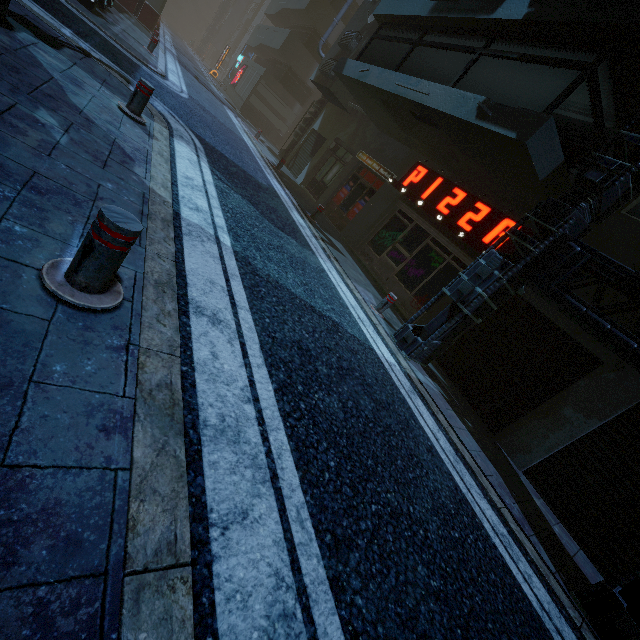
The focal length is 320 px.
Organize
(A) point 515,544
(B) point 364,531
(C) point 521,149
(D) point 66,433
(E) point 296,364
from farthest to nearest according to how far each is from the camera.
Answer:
1. (C) point 521,149
2. (A) point 515,544
3. (E) point 296,364
4. (B) point 364,531
5. (D) point 66,433

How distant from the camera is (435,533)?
293 centimetres

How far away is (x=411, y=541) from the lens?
2.62 metres

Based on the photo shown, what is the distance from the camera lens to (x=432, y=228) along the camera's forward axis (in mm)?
10016

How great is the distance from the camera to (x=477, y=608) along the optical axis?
8.52 ft

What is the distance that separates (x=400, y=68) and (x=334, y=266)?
613cm

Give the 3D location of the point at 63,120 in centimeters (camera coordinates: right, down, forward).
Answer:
(-292, -227, 364)

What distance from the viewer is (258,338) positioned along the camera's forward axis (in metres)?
3.21

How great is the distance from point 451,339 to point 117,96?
7.85 m

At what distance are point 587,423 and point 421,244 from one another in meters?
6.42

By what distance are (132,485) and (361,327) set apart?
4.87 m

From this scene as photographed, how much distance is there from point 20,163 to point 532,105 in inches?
299

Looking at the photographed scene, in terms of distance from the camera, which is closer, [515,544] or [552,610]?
[552,610]

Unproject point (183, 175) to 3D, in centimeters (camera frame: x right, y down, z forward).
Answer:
(-223, -236, 523)

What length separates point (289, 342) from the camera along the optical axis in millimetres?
3609

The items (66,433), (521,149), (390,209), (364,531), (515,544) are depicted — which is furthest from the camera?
(390,209)

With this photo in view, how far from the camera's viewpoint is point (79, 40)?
668cm

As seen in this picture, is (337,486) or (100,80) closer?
(337,486)

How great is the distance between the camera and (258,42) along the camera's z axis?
28281 millimetres

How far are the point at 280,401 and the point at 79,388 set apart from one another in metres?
1.45

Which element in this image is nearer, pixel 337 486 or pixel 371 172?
pixel 337 486

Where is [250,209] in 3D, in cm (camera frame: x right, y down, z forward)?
(-142, -226, 654)

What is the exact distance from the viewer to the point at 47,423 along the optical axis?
4.75 ft
